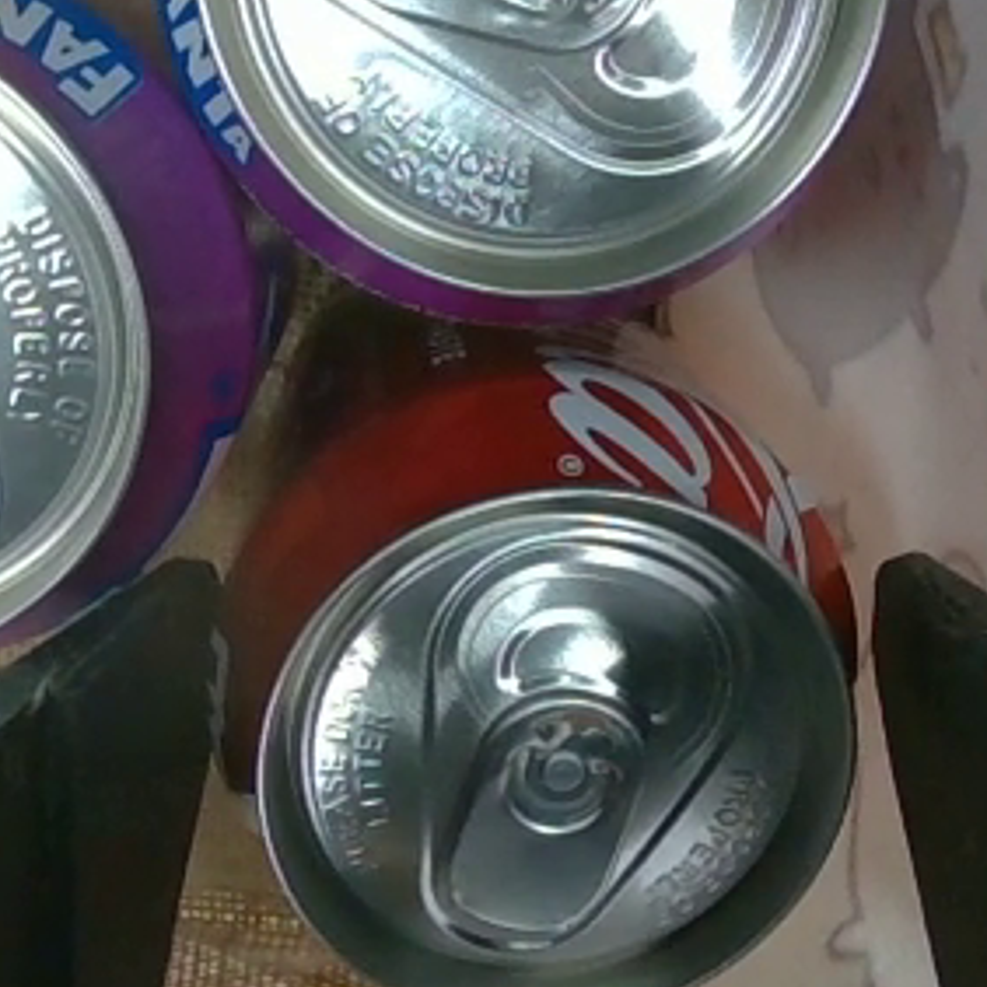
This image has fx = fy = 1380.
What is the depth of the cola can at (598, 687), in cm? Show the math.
True size ≈ 5.7 cm
Endpoints: (227, 630), (853, 727)
Apparent size = √((853 − 227)² + (727 − 630)²) = 633 px
Depth = focal length × true size / apparent size = 1380 × 5.7 / 633 = 12.4 cm
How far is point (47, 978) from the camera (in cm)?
9.8
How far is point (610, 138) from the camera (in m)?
0.108
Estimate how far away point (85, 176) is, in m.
0.104
